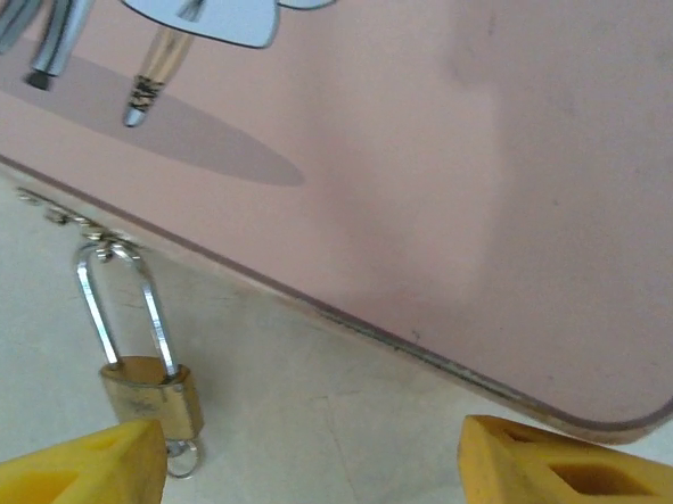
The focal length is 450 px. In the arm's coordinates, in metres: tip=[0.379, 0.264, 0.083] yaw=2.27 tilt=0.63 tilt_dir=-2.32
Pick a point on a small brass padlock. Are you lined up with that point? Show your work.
Small brass padlock: pixel (150, 387)
Spot straight below the gripper: (327, 404)
Gap right in the image ≈ -0.053 m
Gap up in the image ≈ 0.008 m
Image right, in the arm's axes = (cos(yaw), sin(yaw)) = (cos(2.27), sin(2.27)) = (-0.644, 0.765)
Image up, in the arm's axes = (-sin(yaw), cos(yaw)) = (-0.765, -0.644)
Move = gap right × image right + gap up × image up = -0.053 × (-0.644, 0.765) + 0.008 × (-0.765, -0.644) = (0.028, -0.046) m
Target = tip + move = (0.379, 0.264) + (0.028, -0.046) = (0.407, 0.218) m
Distance to move = √(0.028² + (-0.046)²) = 0.054 m
Lined up (within 0.02 m)? 0.054 ≥ 0.02, so no
